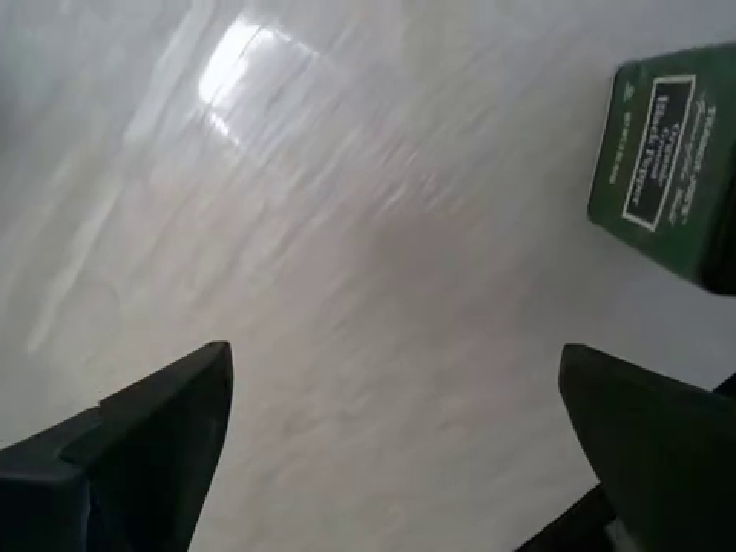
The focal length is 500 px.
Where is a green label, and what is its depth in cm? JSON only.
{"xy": [693, 161], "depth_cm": 12.7}
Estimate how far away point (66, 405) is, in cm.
25.3
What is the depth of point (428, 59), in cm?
18.1
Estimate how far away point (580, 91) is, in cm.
18.1
